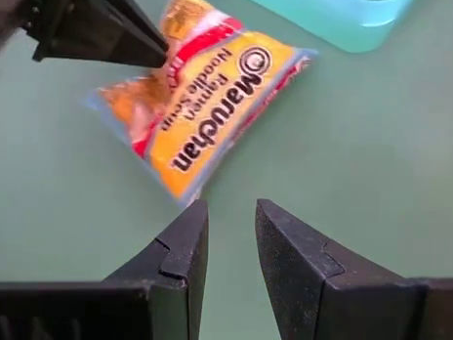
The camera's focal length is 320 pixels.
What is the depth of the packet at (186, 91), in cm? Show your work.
Physical size ≈ 11.3 cm
Opposite edges: (135, 152), (242, 25)
Apparent size = √((242 − 135)² + (152 − 25)²) = 166 px
Depth = focal length × physical size ÷ apparent size = 320 × 11.3 ÷ 166 = 21.8 cm
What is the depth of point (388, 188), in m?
0.205
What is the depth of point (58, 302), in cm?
3.5
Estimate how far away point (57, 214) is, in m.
0.281
